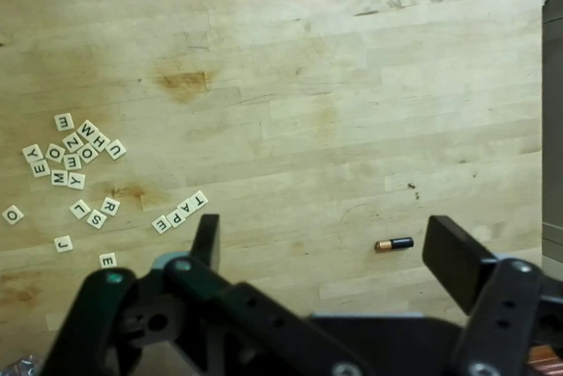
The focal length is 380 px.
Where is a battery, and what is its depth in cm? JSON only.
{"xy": [394, 244], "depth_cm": 52.3}
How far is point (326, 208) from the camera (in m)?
0.515
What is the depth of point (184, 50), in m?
0.463
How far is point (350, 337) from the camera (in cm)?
8.8
